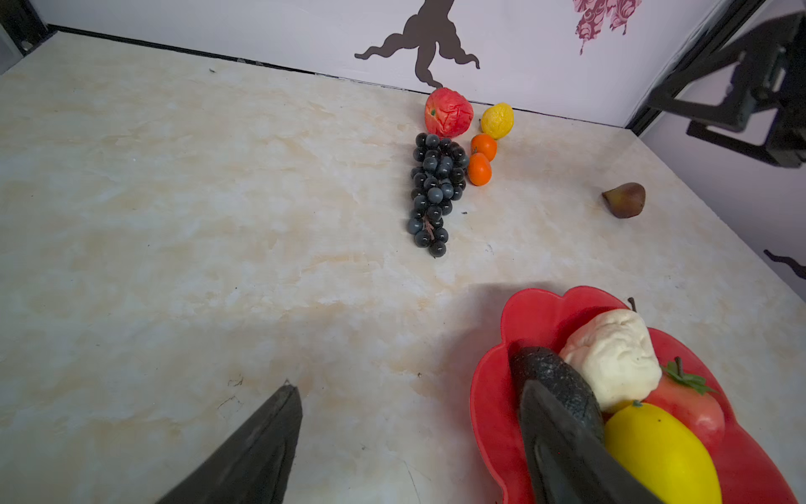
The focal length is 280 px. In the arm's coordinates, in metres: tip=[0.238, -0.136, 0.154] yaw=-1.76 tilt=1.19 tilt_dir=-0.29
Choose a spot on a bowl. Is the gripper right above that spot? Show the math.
Bowl: at (488, 393)
Spot straight below the gripper: (359, 452)
Gap right in the picture ~ 0.090 m
Gap up in the picture ~ 0.032 m
Picture right, in the arm's axes = (cos(yaw), sin(yaw)) = (cos(-1.76), sin(-1.76)) = (-0.188, -0.982)
Picture up, in the arm's axes = (-sin(yaw), cos(yaw)) = (0.982, -0.188)
Move = gap right * picture right + gap up * picture up = 0.090 * (-0.188, -0.982) + 0.032 * (0.982, -0.188) = (0.015, -0.094) m
Goal = tip + move = (0.238, -0.136) + (0.015, -0.094) = (0.253, -0.230) m
Length of the move = sqrt(0.015**2 + (-0.094)**2) = 0.095 m
Lined up (within 0.02 m)? 0.095 >= 0.02, so no
